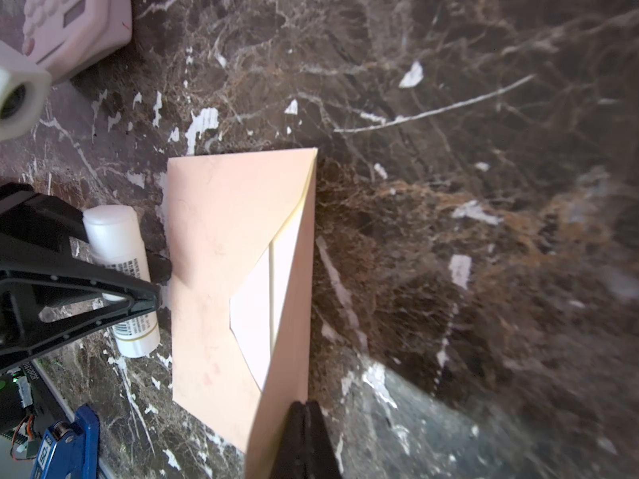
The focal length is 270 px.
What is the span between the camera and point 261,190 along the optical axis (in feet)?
0.434

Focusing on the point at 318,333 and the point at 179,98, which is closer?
the point at 318,333

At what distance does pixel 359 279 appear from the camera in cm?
11.7

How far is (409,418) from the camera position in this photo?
0.113 m

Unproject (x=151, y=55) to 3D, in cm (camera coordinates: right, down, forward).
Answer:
(-10.8, -11.0, 16.5)

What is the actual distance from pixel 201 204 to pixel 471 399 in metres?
0.154

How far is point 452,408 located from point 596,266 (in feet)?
0.212

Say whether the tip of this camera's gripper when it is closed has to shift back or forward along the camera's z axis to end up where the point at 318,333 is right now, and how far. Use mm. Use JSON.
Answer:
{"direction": "forward", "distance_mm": 35}

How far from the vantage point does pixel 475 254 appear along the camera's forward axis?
0.321 ft

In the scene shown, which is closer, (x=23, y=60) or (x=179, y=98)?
(x=23, y=60)

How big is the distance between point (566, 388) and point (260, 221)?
12.7cm

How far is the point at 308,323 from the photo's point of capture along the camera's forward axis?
0.124 m

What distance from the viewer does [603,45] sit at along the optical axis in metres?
0.080

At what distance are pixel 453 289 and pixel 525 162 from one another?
0.045 metres

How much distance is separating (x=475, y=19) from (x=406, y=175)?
5.0cm

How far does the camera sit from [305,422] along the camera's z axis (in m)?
0.076

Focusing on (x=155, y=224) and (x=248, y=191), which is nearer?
(x=248, y=191)

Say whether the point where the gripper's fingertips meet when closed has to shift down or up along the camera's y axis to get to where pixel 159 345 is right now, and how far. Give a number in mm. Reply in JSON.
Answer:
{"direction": "down", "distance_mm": 23}

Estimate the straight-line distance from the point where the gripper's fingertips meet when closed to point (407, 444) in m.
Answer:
0.057

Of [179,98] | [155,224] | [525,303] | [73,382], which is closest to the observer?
[525,303]

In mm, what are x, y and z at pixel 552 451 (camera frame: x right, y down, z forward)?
(76, 66, 94)

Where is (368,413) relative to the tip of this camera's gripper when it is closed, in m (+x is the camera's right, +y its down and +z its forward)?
(0.029, 0.022, 0.027)

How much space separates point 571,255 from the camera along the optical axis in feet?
0.285

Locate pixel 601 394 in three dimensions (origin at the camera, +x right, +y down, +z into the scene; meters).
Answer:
(0.085, 0.044, 0.087)

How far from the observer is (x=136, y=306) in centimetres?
14.6

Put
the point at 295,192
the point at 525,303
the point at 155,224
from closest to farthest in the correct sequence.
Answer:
the point at 525,303 → the point at 295,192 → the point at 155,224

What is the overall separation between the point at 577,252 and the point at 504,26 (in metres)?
0.069
